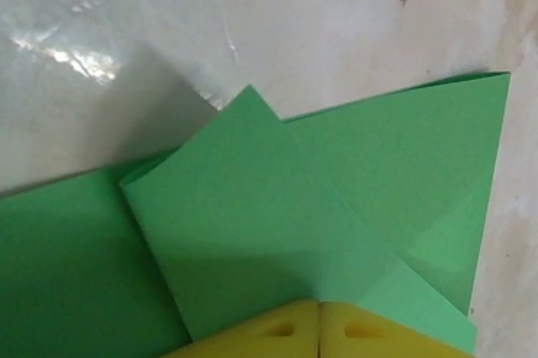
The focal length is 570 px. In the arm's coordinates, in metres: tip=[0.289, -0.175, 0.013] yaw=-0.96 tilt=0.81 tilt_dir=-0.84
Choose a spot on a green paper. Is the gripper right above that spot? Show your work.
Green paper: at (57, 294)
Spot straight below the gripper: (311, 325)
Offset right in the image ≈ -0.039 m
Offset up in the image ≈ 0.027 m
Image right, in the arm's axes = (cos(yaw), sin(yaw)) = (cos(-0.96), sin(-0.96)) = (0.574, -0.819)
Image up, in the arm's axes = (-sin(yaw), cos(yaw)) = (0.819, 0.574)
Move = offset right * image right + offset up * image up = -0.039 * (0.574, -0.819) + 0.027 * (0.819, 0.574) = (0.000, 0.047) m
Target = tip + move = (0.289, -0.175) + (0.000, 0.047) = (0.289, -0.128) m
Length of the move = sqrt(0.000^2 + 0.047^2) = 0.047 m
Lined up (within 0.02 m)? 0.047 >= 0.02, so no
